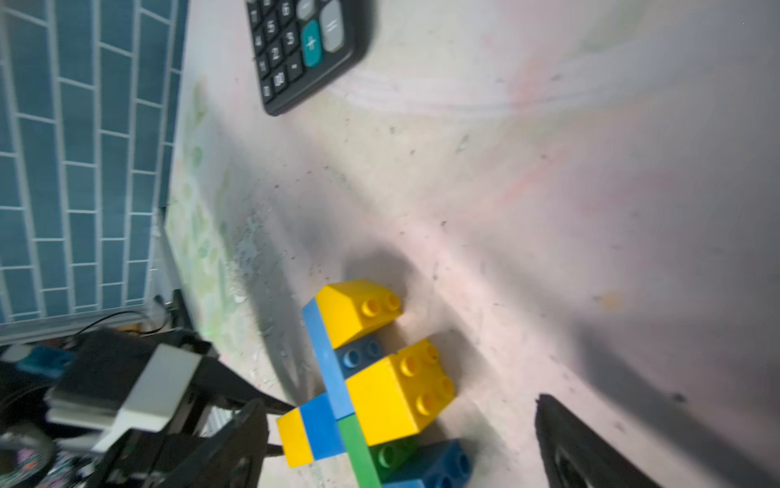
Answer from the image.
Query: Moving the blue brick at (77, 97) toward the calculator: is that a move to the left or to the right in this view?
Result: right
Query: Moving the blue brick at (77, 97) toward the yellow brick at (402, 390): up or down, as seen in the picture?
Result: down
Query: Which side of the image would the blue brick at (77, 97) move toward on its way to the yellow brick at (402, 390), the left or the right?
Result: right
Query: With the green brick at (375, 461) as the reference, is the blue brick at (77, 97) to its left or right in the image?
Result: left
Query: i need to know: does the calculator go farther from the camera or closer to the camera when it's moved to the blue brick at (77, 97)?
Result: farther
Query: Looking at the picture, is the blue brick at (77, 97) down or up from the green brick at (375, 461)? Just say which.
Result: up
